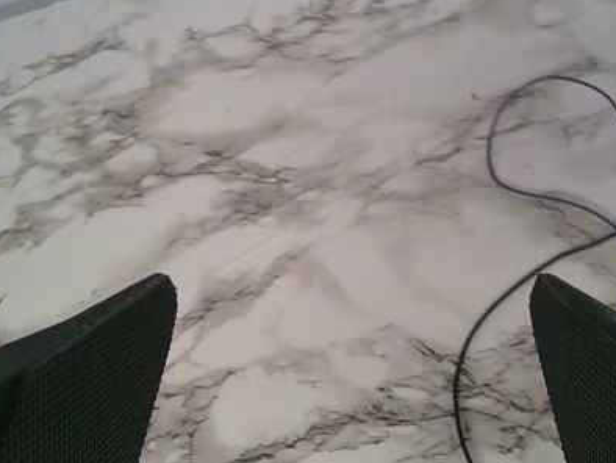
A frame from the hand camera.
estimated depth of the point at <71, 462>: 0.10 metres
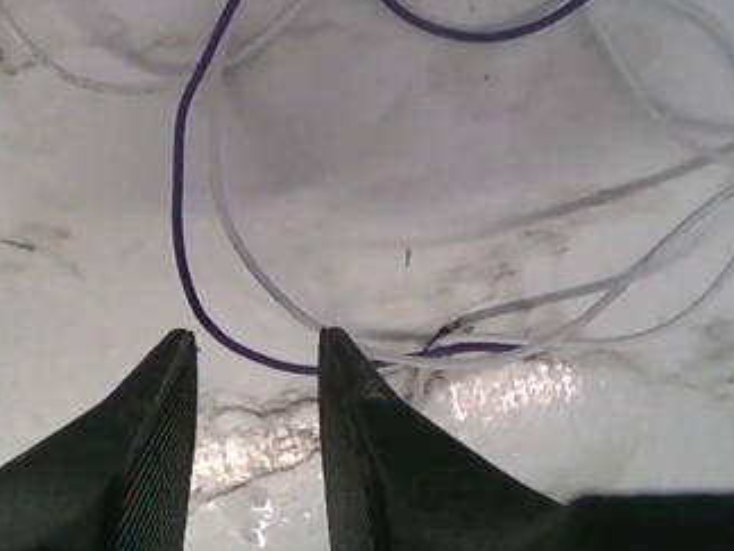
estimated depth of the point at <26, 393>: 0.18 metres
